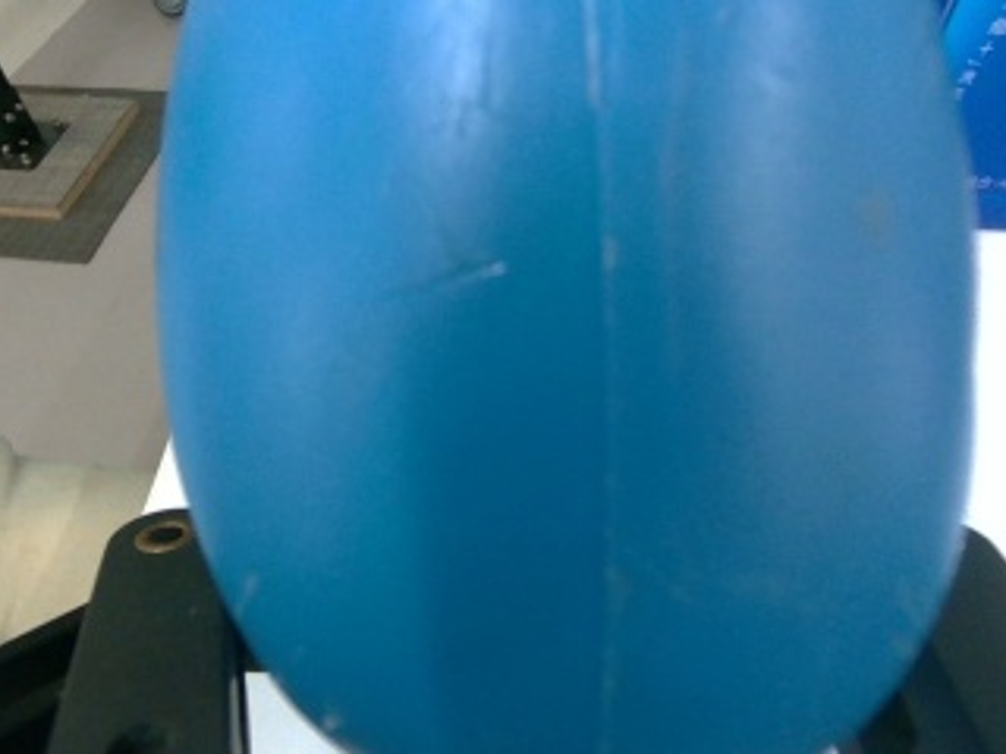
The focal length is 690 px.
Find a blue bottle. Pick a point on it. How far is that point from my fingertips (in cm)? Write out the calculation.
Where the fingertips would meet: at (493, 416), depth: about 11.2 cm
Blue bottle: at (567, 256), depth: about 4.5 cm
Ahead = object depth - fingertip depth = 4.5 - 11.2 = -6.7 cm
Right of the fingertips: about 0.0 cm
Down from the fingertips: about -1.4 cm
Distance = sqrt(ahead^2 + right^2 + down^2) = sqrt((-6.7)^2 + 0.0^2 + (-1.4)^2) = 6.8 cm
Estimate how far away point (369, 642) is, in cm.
5.6
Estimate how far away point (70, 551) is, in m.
0.366
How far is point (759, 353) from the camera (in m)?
0.047
